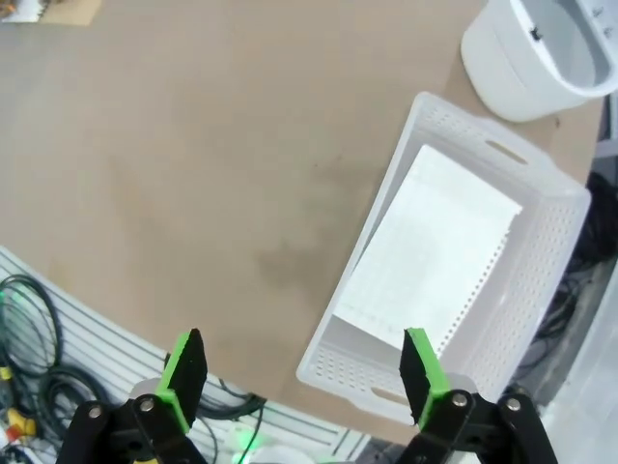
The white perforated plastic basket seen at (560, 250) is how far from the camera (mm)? Relative to the camera, the white perforated plastic basket seen at (560, 250) sits at a depth of 297 millimeters.
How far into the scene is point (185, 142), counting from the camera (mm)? The camera is separated from point (185, 142) by 369 millimeters.
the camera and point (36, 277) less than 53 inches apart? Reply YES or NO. YES
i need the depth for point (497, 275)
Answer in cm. The distance between the lens and point (497, 275) is 36.5 centimeters.
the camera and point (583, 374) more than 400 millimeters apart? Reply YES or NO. YES
